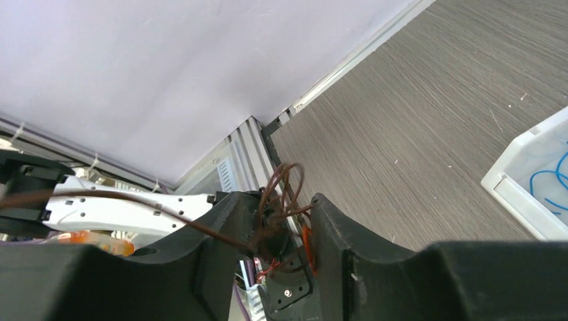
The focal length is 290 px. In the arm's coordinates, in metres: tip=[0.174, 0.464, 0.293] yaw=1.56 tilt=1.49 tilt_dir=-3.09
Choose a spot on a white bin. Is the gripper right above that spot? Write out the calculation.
White bin: at (533, 154)
Where the gripper would land: (415, 286)
Gap right in the picture ≈ 0.152 m
Gap up in the picture ≈ 0.096 m
Picture right, in the arm's axes = (cos(yaw), sin(yaw)) = (cos(1.56), sin(1.56)) = (0.011, 1.000)
Picture up, in the arm's axes = (-sin(yaw), cos(yaw)) = (-1.000, 0.011)
Move = gap right × picture right + gap up × picture up = 0.152 × (0.011, 1.000) + 0.096 × (-1.000, 0.011) = (-0.094, 0.153) m
Target = tip + move = (0.174, 0.464) + (-0.094, 0.153) = (0.080, 0.617) m
Length of the move = √((-0.094)² + 0.153²) = 0.180 m
Lined up (within 0.02 m)? 0.180 ≥ 0.02, so no
